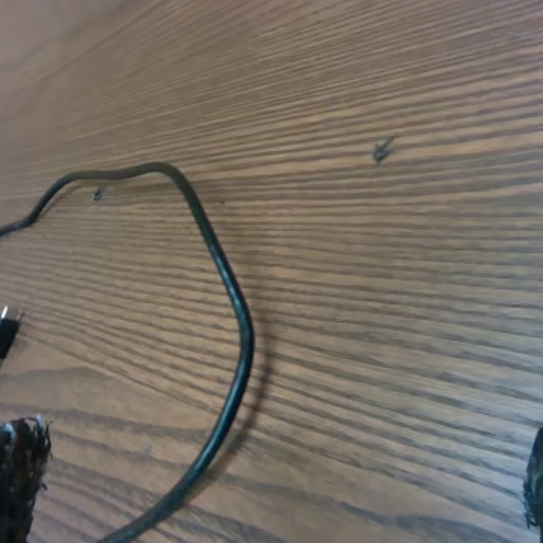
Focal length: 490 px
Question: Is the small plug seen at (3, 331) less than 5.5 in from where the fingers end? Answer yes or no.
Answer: No.

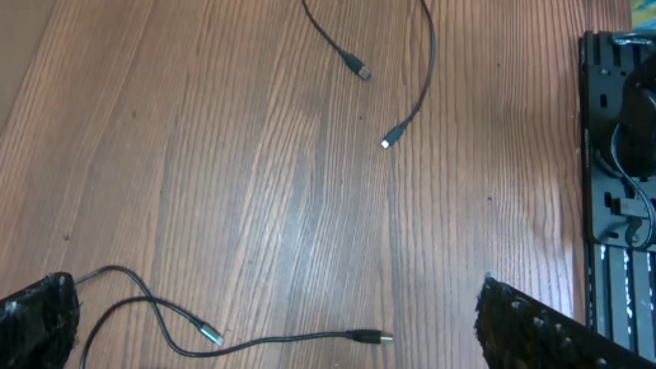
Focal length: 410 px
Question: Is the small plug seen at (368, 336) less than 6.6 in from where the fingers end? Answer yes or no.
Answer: No.

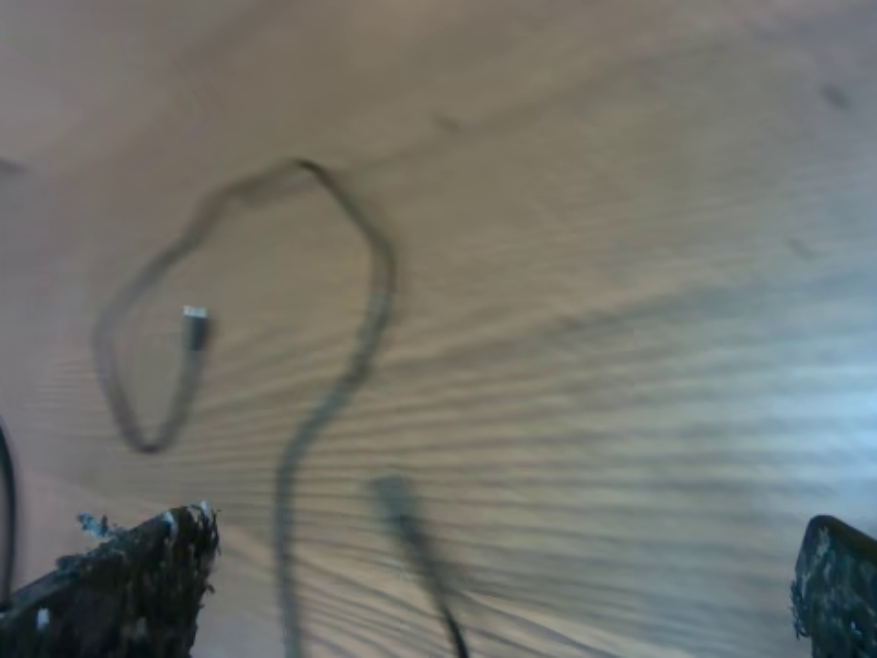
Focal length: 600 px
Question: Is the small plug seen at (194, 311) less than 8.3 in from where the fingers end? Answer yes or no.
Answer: No.

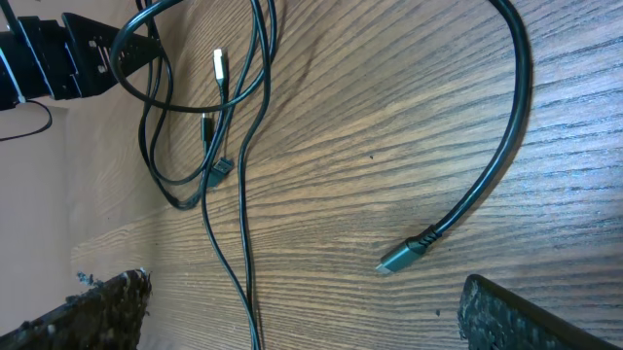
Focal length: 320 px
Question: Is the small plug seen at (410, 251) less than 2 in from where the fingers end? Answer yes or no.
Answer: No.

